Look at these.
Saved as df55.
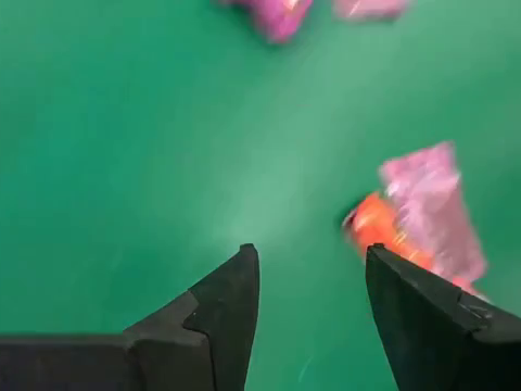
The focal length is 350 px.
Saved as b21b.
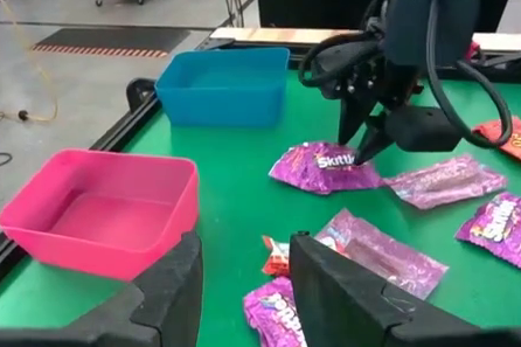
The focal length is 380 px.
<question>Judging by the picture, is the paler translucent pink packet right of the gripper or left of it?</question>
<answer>Right.</answer>
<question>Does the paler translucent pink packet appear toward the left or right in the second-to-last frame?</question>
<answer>Right.</answer>
